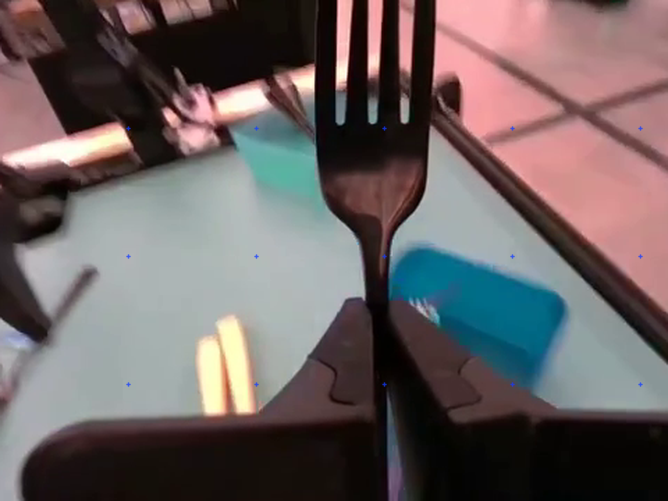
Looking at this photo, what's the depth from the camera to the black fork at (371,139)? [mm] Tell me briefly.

Approximately 98 mm.

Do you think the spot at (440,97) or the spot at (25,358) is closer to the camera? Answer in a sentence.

That would be the spot at (25,358).

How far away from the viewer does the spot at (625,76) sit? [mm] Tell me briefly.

Close to 2159 mm.

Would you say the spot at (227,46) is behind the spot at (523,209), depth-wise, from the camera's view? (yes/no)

Yes

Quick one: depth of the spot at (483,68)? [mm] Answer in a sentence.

The spot at (483,68) sits about 2449 mm away.

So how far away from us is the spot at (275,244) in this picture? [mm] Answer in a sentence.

The camera is 490 mm from the spot at (275,244).

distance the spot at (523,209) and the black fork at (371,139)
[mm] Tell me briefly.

402 mm

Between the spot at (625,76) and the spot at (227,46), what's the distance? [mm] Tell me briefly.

Roughly 1870 mm in a straight line.

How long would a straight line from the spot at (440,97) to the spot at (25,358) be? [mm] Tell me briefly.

Somewhere around 561 mm.

